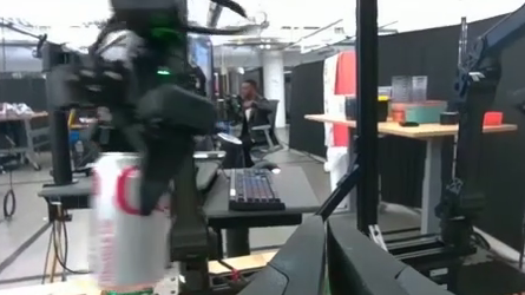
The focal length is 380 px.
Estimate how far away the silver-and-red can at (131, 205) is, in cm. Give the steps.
True span ≈ 11.9 cm
Endpoints: (127, 287), (135, 154)
Span in pixels = sqrt((135 - 127)^2 + (287 - 154)^2) = 133 px
Distance from the camera = focal length * true span / span in pixels = 380 * 11.9 / 133 = 34.0 cm
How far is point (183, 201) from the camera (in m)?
0.675
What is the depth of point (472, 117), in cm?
79.0
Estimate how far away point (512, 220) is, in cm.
269.0
